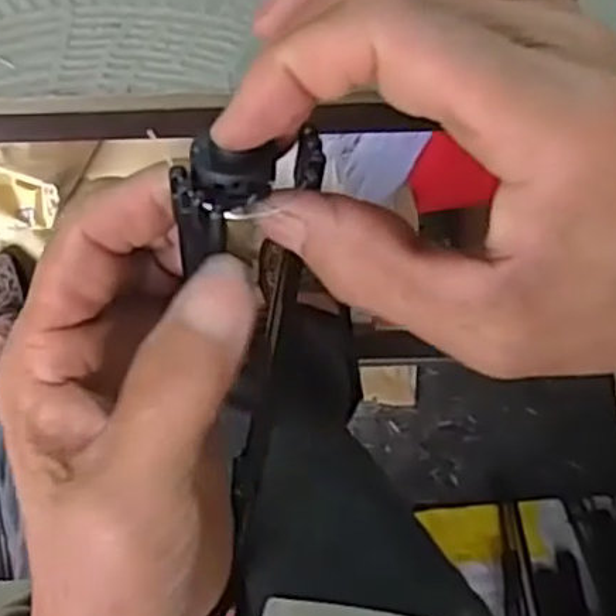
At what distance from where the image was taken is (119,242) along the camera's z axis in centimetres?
19.4

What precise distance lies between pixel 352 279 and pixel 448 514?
3.295 ft

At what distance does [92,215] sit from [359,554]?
38.0 centimetres

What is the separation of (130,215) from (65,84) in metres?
0.197

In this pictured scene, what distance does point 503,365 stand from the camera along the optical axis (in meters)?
0.177

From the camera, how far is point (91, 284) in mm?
195

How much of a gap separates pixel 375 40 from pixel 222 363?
7.4cm

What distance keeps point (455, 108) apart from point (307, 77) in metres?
0.028

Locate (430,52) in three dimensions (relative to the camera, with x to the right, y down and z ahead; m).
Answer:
(0.021, -0.045, 0.150)

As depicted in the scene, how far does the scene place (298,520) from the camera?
20.74 inches

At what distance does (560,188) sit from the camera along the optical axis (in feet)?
0.511

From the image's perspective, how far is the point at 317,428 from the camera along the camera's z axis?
548 millimetres

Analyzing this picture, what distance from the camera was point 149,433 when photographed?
177mm

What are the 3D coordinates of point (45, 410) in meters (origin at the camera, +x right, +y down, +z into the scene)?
(-0.060, 0.023, 0.193)

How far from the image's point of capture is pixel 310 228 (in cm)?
18.0

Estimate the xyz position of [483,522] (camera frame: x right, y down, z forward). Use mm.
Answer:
(207, 254, 1144)

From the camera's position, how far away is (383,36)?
150 mm
